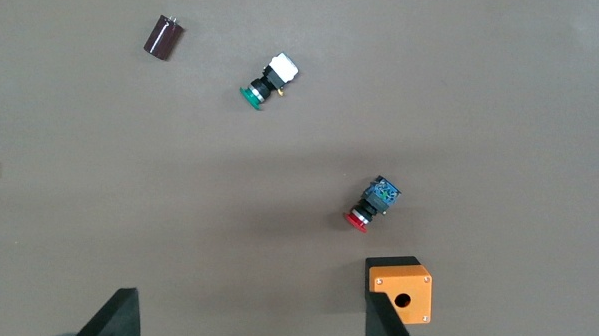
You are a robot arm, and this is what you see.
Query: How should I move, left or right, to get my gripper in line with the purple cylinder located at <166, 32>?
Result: Left.
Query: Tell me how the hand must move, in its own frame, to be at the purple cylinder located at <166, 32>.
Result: Left by 13.5 cm, up by 18.3 cm, forward by 36.0 cm.
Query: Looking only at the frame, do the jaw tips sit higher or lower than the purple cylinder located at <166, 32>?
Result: Lower.
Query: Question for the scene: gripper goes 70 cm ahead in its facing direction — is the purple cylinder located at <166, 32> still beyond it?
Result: No.
